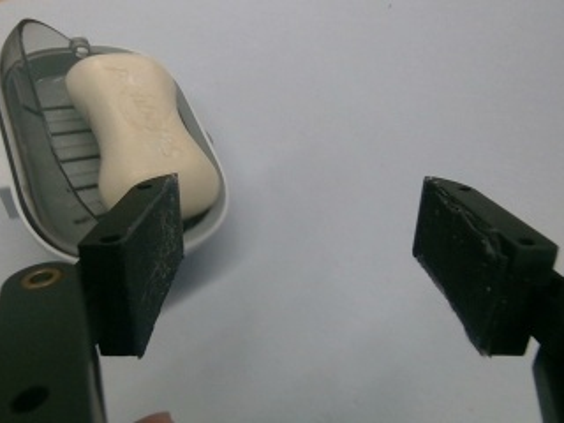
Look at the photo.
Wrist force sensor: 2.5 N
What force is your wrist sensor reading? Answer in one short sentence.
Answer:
My wrist force sensor reads 2.5 N.
Estimate how far from the lens the cream soap bar at pixel <140, 133> is. (in inches) Use a full sentence.
Answer:
The cream soap bar at pixel <140, 133> sits about 6.5 in away.
Tell me the distance between the camera and point <127, 16>. (in inches) Tell me briefly.
Answer:
The depth is 10.4 in.
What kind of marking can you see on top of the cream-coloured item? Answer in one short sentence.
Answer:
It has a faint design pressed into its surface.
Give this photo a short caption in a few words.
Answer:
Soap in a dish beside an open gripper
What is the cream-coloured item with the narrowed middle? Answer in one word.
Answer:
Soap
